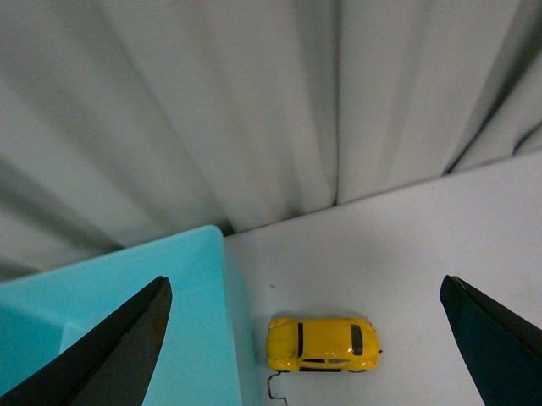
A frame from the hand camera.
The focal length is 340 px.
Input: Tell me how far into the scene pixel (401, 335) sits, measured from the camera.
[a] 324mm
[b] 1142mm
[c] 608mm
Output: a
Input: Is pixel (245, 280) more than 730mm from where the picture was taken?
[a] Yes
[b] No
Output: b
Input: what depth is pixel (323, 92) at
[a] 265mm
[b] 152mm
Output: a
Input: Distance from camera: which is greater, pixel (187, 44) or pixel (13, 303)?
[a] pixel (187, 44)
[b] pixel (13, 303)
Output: b
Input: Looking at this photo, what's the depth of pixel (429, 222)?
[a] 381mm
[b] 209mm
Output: a
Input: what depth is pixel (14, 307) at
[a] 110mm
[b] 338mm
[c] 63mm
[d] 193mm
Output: b
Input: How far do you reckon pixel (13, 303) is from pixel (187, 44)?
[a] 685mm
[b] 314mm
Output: b
